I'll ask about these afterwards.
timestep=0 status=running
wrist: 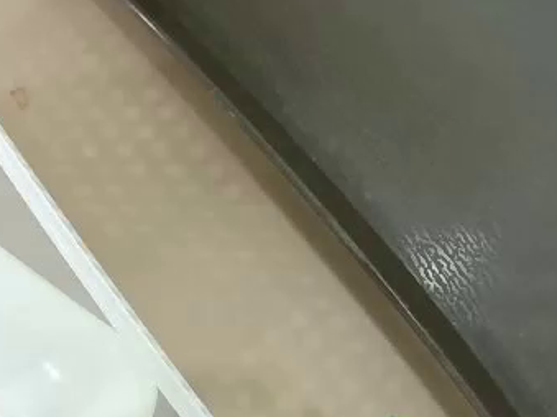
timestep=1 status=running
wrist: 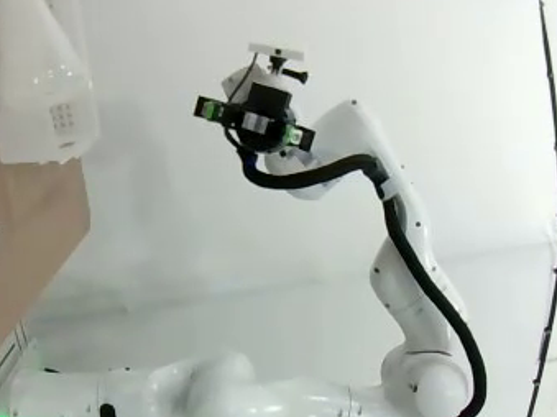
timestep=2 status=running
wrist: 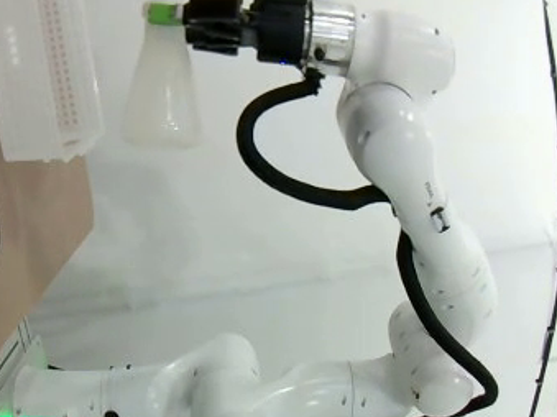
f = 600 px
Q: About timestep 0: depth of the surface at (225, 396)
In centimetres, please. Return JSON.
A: {"answer_cm": 23.7}
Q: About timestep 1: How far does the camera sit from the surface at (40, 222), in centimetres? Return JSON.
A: {"answer_cm": 72.0}
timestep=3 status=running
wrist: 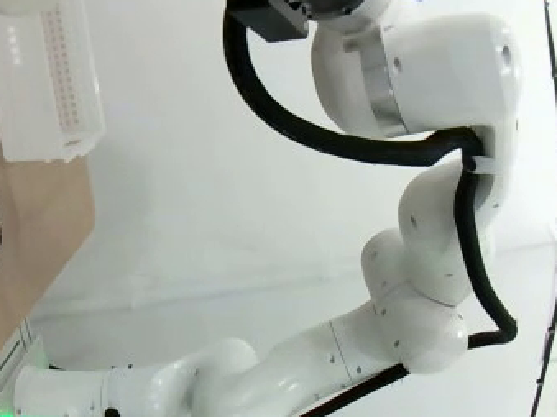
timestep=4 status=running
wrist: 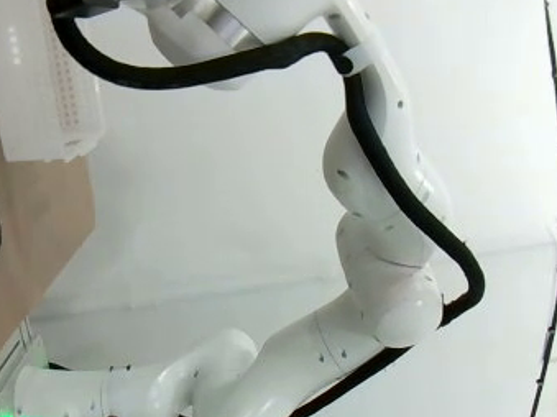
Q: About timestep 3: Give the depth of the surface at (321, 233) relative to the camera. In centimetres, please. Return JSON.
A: {"answer_cm": 176.3}
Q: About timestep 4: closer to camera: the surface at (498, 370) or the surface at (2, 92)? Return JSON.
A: {"answer": "surface at (2, 92)"}
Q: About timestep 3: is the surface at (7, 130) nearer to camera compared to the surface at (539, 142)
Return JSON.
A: {"answer": true}
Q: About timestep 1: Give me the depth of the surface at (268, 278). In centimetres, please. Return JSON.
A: {"answer_cm": 165.3}
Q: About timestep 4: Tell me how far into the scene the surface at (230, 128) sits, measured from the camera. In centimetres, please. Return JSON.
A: {"answer_cm": 166.2}
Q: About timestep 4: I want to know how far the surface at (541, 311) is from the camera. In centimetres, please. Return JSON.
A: {"answer_cm": 168.0}
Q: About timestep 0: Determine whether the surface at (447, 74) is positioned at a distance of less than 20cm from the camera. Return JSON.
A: {"answer": false}
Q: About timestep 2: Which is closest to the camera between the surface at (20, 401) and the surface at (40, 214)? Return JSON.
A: {"answer": "surface at (40, 214)"}
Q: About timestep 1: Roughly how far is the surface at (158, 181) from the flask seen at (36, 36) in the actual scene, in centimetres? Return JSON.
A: {"answer_cm": 100.0}
